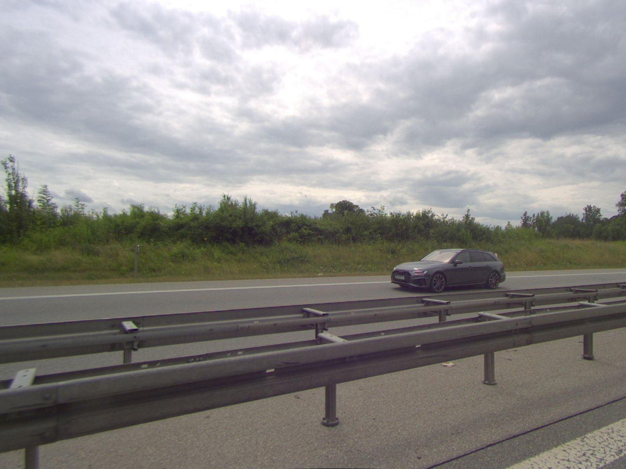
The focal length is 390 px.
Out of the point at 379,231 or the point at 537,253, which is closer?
the point at 379,231

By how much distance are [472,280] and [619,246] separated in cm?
4090

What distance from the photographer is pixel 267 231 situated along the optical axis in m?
22.8

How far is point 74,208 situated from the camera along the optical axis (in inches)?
823

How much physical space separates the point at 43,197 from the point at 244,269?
11.5 meters

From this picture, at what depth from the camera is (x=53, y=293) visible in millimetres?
10569

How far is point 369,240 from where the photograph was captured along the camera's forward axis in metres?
26.1

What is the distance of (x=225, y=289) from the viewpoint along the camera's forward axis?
1190cm

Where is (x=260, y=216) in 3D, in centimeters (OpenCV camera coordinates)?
(-305, -101, 2284)

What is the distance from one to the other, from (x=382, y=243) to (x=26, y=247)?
18.9m

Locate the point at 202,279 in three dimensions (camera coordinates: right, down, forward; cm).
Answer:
(-392, 155, 1409)

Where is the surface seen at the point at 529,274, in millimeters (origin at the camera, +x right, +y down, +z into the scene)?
(8685, 1553, 14921)

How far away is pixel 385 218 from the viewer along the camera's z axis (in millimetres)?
28217

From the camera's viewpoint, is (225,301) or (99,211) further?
(99,211)

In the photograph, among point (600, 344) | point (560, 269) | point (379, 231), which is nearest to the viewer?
point (600, 344)

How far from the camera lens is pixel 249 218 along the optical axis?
22.5 m

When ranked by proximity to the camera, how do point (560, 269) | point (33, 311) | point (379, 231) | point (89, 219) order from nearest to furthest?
1. point (33, 311)
2. point (89, 219)
3. point (560, 269)
4. point (379, 231)

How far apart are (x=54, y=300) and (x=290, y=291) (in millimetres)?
5816

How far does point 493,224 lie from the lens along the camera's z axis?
107 feet

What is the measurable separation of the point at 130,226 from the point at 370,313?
18.8m

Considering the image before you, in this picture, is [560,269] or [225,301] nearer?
[225,301]

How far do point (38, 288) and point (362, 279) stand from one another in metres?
10.3

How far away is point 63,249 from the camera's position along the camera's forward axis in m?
17.6
